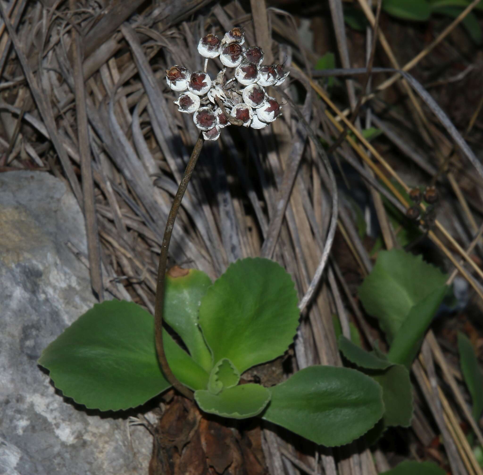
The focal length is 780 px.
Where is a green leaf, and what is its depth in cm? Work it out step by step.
Pixel: (115, 359)
Edges: (42, 353), (207, 375)
Apparent size = √((207 - 42)² + (375 - 353)²) = 166 px
True size ≈ 4.9 cm
Depth = focal length × true size / apparent size = 780 × 4.9 / 166 = 23.0 cm
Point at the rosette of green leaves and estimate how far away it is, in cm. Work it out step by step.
Pixel: (212, 355)
Edges: (63, 333), (379, 386)
Apparent size = √((379 - 63)² + (386 - 333)²) = 320 px
True size ≈ 9.7 cm
Depth = focal length × true size / apparent size = 780 × 9.7 / 320 = 23.6 cm
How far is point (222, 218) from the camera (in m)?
0.26
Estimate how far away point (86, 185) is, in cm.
25.6
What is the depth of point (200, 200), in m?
0.26
